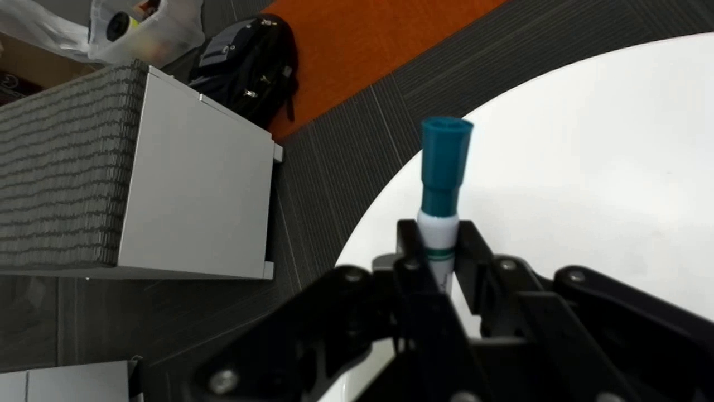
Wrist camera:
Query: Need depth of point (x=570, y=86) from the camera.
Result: 33.1 cm
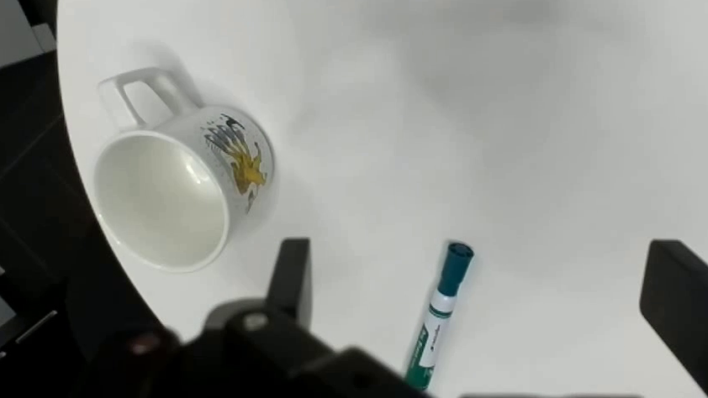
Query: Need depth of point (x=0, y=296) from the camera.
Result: 152.7 cm
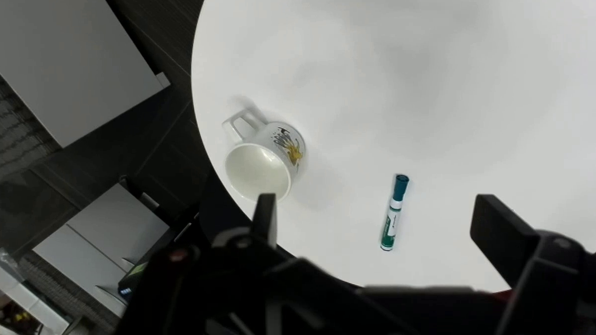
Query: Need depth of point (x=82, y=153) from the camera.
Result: 176.4 cm
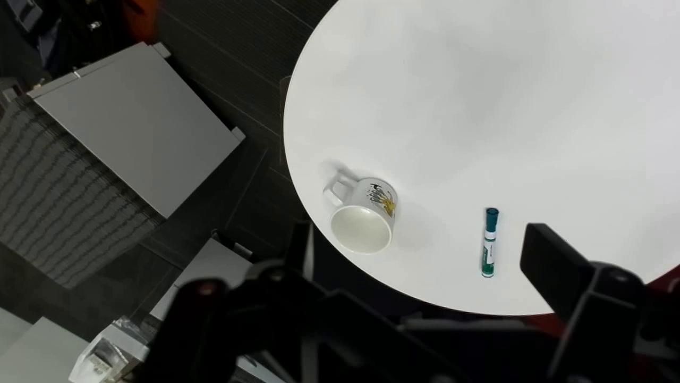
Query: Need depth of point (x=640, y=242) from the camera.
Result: 54.3 cm
